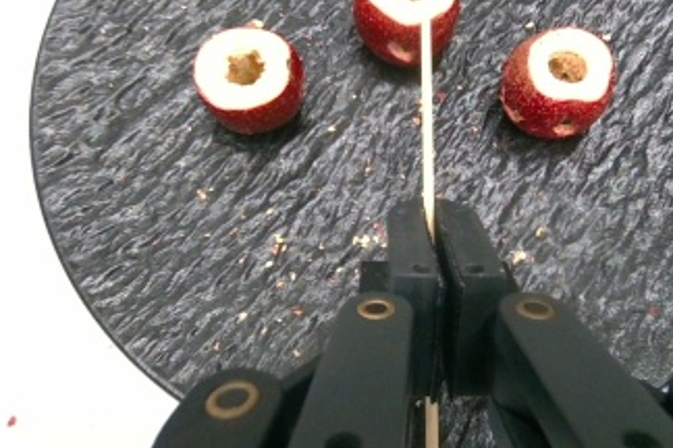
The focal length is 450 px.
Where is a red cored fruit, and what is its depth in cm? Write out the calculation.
Position in the image: (559, 69)
Edge pixels: (501, 82), (613, 82)
Size in the image = 613 - 501 = 112 px
Real size ≈ 2.9 cm
Depth = focal length * real size / size in the image = 450 * 2.9 / 112 = 11.7 cm
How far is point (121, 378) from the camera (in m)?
0.127
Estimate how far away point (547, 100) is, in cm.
11.9
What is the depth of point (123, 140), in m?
0.126
